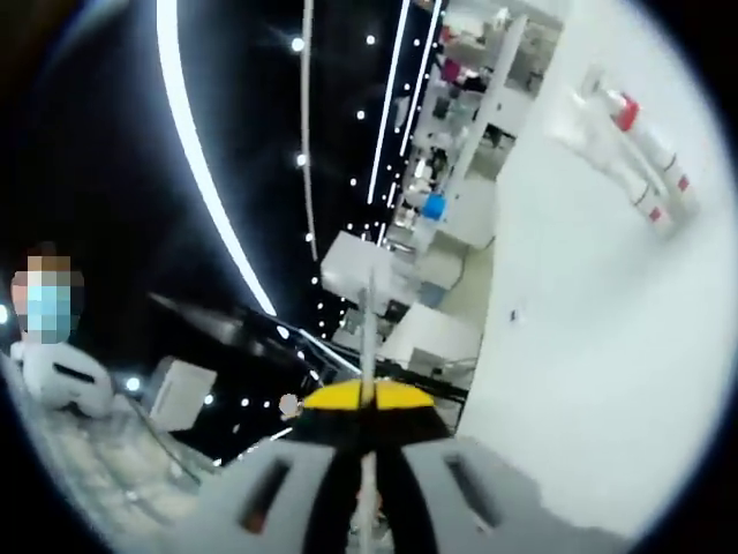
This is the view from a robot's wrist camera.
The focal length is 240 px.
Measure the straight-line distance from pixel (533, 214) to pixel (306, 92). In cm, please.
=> 270.6 cm.
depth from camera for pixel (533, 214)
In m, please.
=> 0.484 m.
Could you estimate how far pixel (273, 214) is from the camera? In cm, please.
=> 304.3 cm.
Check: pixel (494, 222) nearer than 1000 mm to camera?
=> No.
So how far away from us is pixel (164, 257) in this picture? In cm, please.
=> 173.3 cm.
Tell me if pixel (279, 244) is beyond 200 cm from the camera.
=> Yes.
